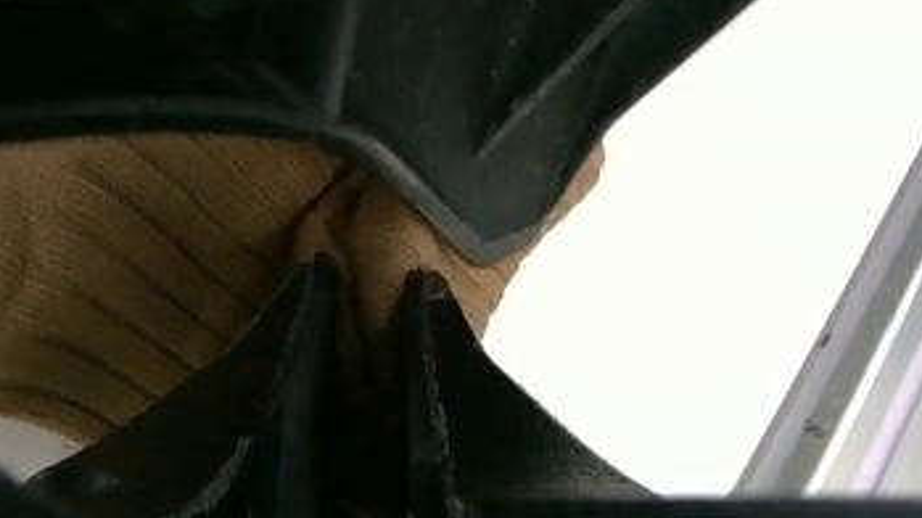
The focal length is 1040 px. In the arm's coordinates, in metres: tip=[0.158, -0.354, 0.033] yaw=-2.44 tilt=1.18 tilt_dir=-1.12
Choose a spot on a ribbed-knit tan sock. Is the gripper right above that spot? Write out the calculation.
Ribbed-knit tan sock: pixel (40, 281)
Going straight down, the gripper lands at: (375, 290)
Gap right in the image ≈ -0.045 m
Gap up in the image ≈ -0.002 m
Image right, in the arm's axes = (cos(yaw), sin(yaw)) = (cos(-2.44), sin(-2.44)) = (-0.764, -0.645)
Image up, in the arm's axes = (-sin(yaw), cos(yaw)) = (0.645, -0.764)
Move = gap right · image right + gap up · image up = -0.045 · (-0.764, -0.645) + (-0.002) · (0.645, -0.764) = (0.033, 0.031) m
Goal = tip + move = (0.158, -0.354) + (0.033, 0.031) = (0.191, -0.323) m
Length of the move = √(0.033² + 0.031²) = 0.045 m
Lined up (within 0.02 m)? 0.045 ≥ 0.02, so no
